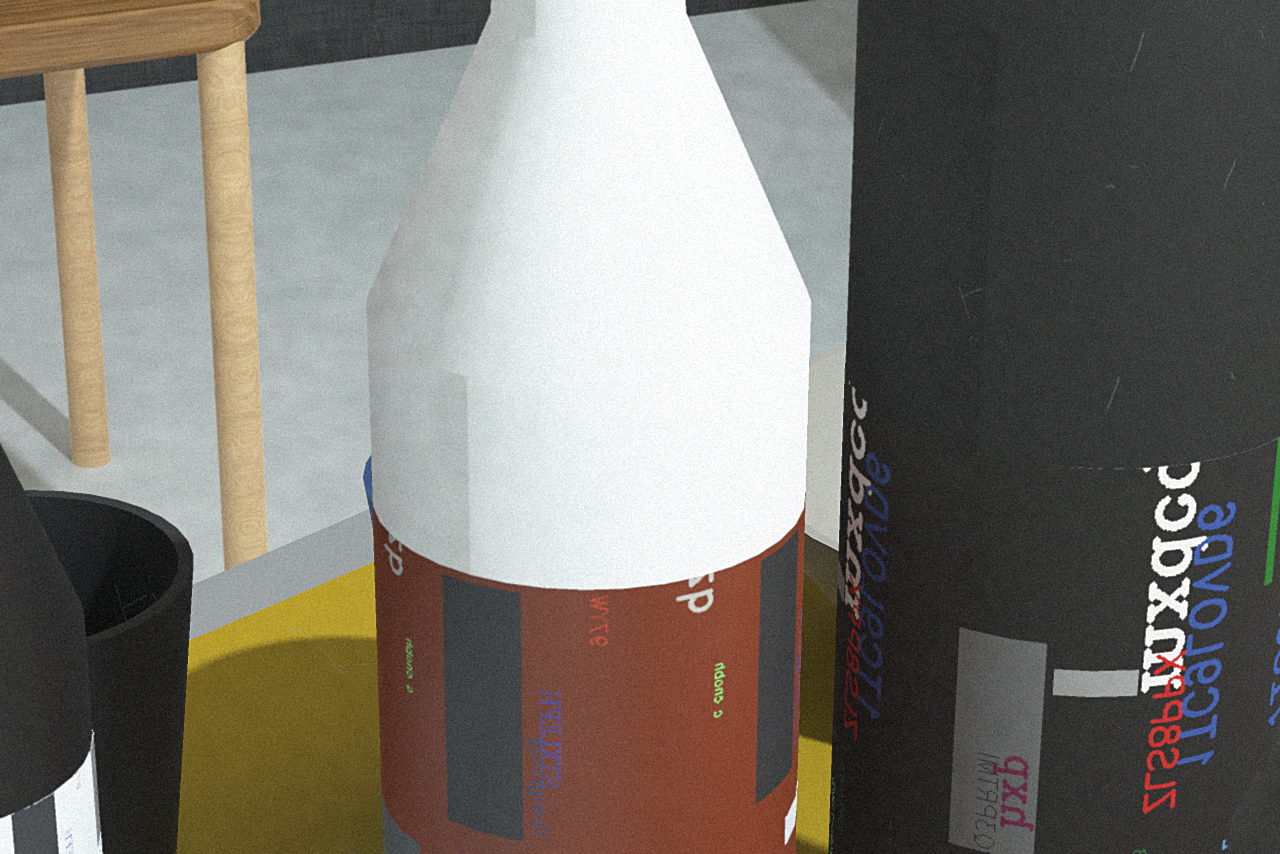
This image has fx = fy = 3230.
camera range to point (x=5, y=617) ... 53 cm.
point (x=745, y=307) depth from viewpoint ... 53 cm.
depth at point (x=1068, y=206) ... 55 cm.
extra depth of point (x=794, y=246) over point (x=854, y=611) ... 217 cm.
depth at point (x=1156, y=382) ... 56 cm.
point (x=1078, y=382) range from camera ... 56 cm.
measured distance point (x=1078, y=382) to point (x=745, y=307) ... 7 cm.
